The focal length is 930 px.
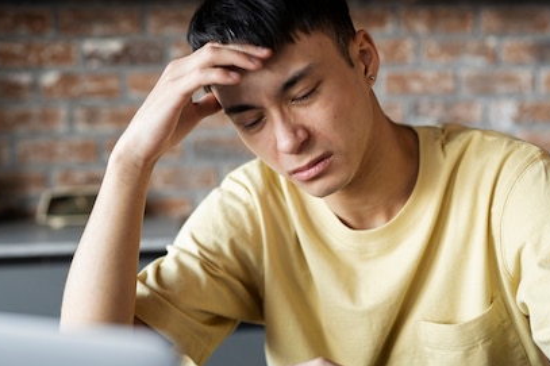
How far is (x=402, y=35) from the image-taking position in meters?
2.75

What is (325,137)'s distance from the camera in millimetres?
1210

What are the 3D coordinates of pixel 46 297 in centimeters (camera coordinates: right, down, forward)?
(-54, 27, 221)

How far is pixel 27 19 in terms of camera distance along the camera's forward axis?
2.69 m

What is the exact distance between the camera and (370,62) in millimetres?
1372

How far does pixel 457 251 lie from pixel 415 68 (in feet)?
5.16

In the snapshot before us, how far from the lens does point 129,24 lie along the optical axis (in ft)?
8.89

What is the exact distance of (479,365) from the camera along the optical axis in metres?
1.22

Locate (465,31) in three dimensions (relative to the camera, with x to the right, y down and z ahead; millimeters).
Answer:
(567, -450, 2762)

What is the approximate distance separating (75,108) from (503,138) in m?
1.68

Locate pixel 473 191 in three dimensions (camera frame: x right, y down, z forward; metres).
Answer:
(0.27, 0.01, 1.27)

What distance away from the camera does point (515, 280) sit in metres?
1.22

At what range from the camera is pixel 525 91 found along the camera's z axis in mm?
2788

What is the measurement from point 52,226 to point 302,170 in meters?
1.51

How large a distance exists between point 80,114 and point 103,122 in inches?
2.8

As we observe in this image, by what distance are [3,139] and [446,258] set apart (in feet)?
5.86

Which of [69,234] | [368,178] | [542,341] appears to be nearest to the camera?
[542,341]

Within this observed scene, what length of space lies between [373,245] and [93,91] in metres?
1.62

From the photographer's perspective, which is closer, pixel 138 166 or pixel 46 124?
pixel 138 166

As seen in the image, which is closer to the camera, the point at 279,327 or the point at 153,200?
the point at 279,327

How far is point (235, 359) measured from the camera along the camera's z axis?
2.24 metres

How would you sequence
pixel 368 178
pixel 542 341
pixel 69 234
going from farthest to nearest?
pixel 69 234
pixel 368 178
pixel 542 341

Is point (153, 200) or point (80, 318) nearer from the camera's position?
point (80, 318)
